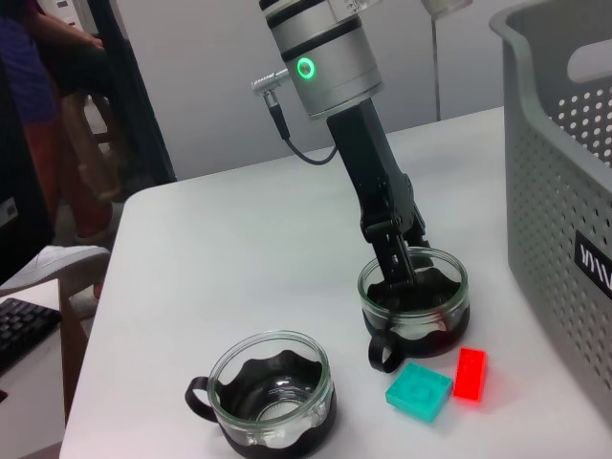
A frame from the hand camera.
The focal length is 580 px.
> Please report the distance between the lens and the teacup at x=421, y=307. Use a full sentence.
From where the picture was taken, the teacup at x=421, y=307 is about 0.391 meters away.
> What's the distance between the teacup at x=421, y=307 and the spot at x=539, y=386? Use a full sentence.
Going straight from the teacup at x=421, y=307 to the spot at x=539, y=386 covers 0.086 meters.
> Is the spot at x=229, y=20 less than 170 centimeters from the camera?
yes
